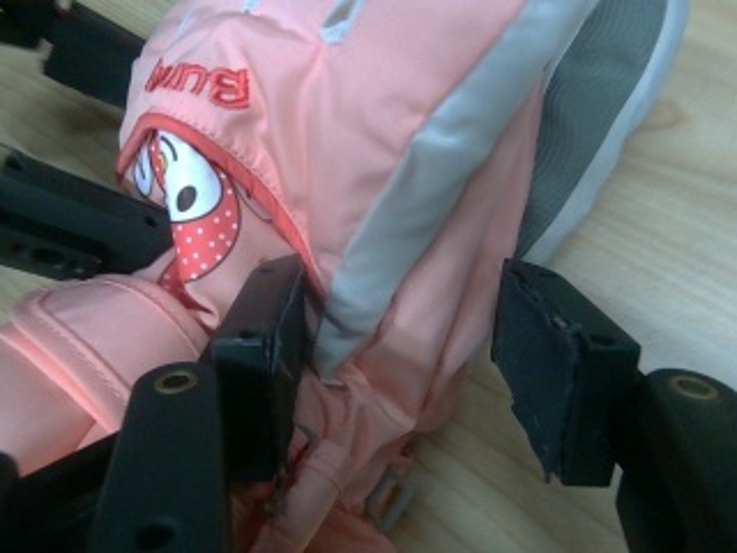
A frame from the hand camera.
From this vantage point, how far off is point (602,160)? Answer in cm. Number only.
12.6

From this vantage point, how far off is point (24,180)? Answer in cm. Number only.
9.8

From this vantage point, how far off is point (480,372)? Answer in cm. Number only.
13.8

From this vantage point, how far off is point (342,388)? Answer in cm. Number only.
9.6

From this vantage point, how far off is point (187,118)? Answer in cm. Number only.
9.2

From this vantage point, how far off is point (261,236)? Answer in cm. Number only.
9.6

